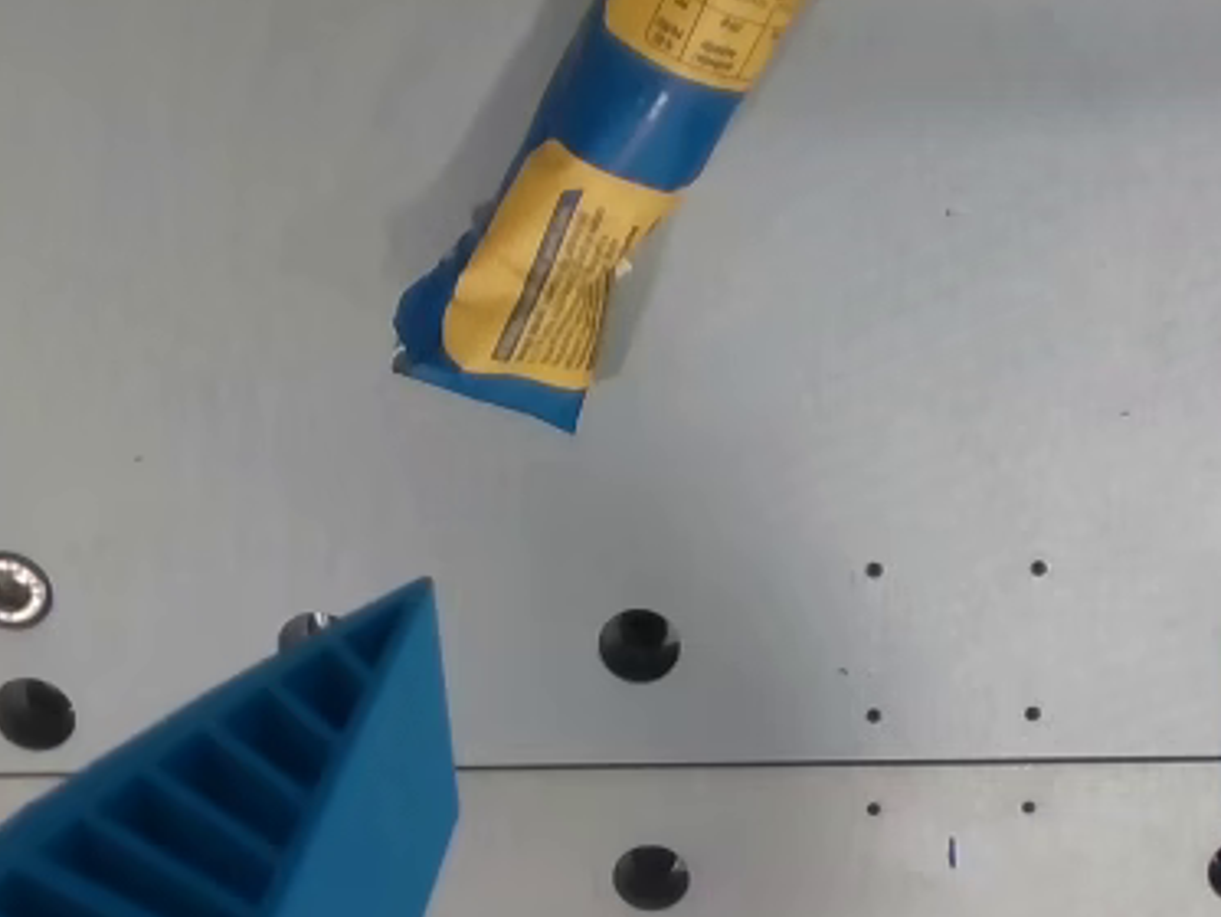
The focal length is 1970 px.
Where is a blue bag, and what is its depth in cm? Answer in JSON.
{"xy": [656, 86], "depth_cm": 35.6}
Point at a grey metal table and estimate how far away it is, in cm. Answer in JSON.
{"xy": [1108, 289], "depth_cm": 41.1}
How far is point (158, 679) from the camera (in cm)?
44.5
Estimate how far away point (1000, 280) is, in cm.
40.9
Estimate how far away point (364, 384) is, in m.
0.42
